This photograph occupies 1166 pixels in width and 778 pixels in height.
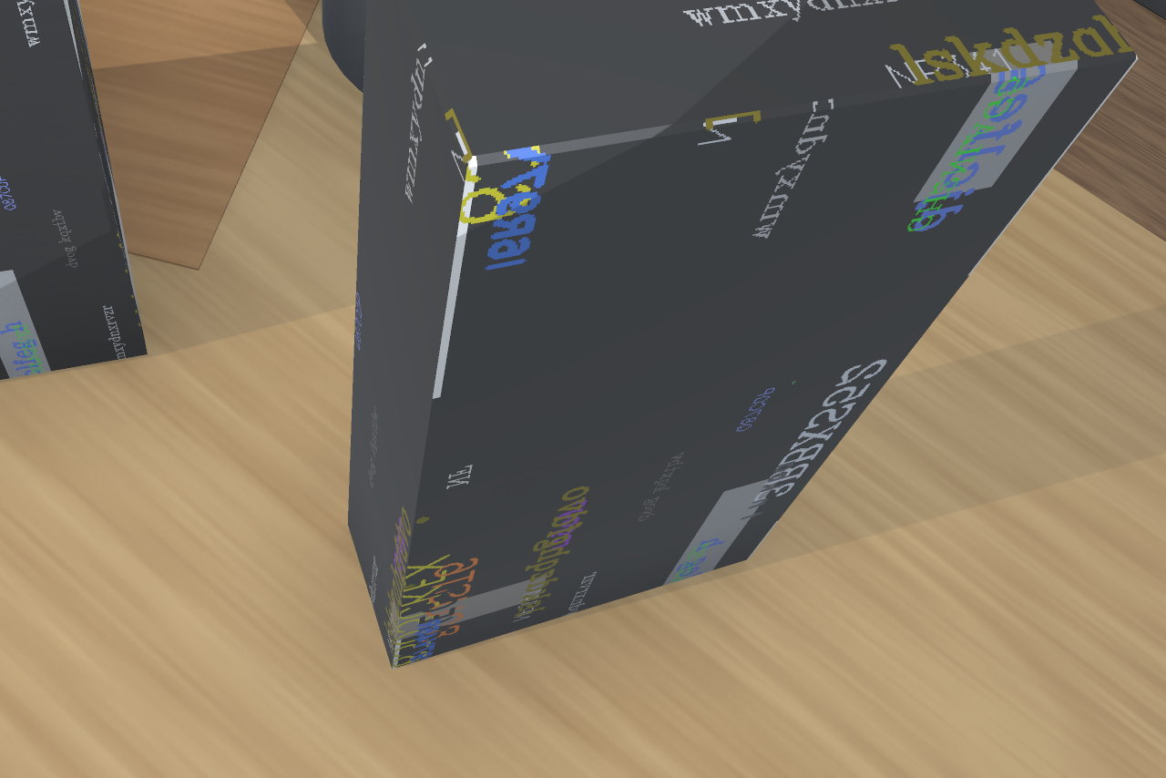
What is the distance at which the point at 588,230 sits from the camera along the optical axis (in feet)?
0.467

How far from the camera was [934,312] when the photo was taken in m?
0.204

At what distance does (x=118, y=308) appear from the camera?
27.7 cm

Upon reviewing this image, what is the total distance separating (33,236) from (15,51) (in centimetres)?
5.2

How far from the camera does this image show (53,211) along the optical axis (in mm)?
243

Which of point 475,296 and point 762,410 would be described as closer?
point 475,296

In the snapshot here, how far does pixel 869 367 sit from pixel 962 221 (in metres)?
0.044

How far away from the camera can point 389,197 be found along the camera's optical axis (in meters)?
0.162

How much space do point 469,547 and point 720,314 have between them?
74 millimetres

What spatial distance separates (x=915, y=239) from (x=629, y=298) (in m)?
0.049

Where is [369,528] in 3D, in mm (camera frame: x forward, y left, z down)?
(251, 46, 30)

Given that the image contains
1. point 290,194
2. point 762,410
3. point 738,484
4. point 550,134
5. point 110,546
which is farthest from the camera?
point 290,194

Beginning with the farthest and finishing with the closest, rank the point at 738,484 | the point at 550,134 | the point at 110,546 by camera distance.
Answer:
the point at 110,546, the point at 738,484, the point at 550,134

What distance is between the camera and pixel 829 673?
0.288m

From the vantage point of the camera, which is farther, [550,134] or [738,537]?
[738,537]

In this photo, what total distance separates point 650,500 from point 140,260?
0.541ft

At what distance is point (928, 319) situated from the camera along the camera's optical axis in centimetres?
20.6

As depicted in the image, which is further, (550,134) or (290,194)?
(290,194)

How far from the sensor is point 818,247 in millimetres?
168

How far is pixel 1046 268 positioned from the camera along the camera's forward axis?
37.5 cm

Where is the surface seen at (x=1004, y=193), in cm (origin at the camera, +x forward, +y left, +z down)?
(17.5, -6.3, -2.9)

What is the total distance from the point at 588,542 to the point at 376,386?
0.063 m

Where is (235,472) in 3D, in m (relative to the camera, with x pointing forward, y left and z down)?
(0.287, 0.086, 0.021)
